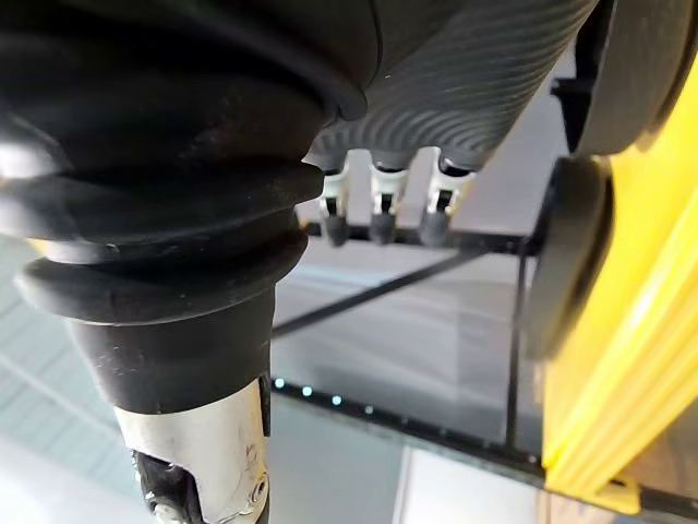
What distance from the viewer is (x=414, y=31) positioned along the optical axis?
2.40 inches

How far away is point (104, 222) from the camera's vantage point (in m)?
0.042

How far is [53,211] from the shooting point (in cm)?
4.1

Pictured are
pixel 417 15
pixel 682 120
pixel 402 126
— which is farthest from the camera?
pixel 682 120

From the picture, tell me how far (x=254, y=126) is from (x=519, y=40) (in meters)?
0.057

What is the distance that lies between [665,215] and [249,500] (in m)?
0.282

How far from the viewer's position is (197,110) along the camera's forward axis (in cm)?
4.5

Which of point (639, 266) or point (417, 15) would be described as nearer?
point (417, 15)

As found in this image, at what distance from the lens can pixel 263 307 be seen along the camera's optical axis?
66 millimetres

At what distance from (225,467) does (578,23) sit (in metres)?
0.122

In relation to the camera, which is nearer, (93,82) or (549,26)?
(93,82)

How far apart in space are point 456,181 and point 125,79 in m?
0.124

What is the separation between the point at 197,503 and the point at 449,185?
13.7cm

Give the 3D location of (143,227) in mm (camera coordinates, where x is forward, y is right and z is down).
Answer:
(44, -27, -7)

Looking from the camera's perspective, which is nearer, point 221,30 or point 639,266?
point 221,30

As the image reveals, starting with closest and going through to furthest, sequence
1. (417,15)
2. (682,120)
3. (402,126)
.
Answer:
1. (417,15)
2. (402,126)
3. (682,120)

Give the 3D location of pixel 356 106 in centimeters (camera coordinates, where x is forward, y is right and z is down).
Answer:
(6.6, 0.3, -3.4)

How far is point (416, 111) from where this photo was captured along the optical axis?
88 mm

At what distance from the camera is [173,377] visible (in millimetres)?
62

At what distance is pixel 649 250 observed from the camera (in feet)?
0.758

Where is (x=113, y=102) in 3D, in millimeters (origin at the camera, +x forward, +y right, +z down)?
(39, -27, -21)

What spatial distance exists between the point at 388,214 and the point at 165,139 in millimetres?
144

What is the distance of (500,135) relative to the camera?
0.098 meters
